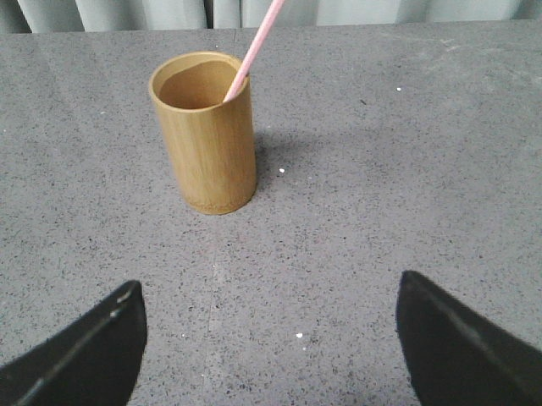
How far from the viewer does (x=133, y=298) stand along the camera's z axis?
10.4 centimetres

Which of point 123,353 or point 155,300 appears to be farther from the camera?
point 155,300

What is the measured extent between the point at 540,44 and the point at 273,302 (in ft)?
1.80

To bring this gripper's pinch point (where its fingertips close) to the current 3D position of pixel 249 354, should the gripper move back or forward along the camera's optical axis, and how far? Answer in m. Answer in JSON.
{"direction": "forward", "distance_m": 0.204}

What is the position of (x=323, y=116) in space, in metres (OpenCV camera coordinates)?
(0.068, -0.093, 0.505)

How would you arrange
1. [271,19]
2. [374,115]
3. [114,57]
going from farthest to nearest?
[114,57], [374,115], [271,19]

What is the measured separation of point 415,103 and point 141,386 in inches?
16.84

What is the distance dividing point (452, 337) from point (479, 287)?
0.31 metres

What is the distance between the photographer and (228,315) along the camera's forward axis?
1.122ft

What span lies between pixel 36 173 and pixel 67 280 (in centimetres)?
14.8

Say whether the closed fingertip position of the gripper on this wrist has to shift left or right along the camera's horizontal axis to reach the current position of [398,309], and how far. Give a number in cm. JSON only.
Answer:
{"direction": "right", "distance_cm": 3.3}

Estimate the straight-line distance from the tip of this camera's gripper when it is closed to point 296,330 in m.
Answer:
0.23

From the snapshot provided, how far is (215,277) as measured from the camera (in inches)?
14.33

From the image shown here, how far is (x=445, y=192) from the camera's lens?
16.63 inches

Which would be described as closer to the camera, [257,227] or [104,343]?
[104,343]

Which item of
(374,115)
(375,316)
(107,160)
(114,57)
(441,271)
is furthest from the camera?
(114,57)

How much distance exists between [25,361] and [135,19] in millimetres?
688

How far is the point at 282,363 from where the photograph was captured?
0.32m

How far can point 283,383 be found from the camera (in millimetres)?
307

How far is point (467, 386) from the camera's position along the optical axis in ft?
0.26

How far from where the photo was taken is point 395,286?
0.36m

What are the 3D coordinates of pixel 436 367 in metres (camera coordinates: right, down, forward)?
(0.037, 0.039, 0.093)

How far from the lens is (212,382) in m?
0.31

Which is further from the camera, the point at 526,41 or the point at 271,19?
the point at 526,41

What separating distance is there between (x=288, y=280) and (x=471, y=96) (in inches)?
13.68

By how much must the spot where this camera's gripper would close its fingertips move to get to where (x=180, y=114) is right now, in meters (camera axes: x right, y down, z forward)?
(-0.068, -0.090, 0.193)

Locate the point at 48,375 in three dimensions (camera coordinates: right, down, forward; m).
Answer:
(-0.037, 0.031, 0.071)
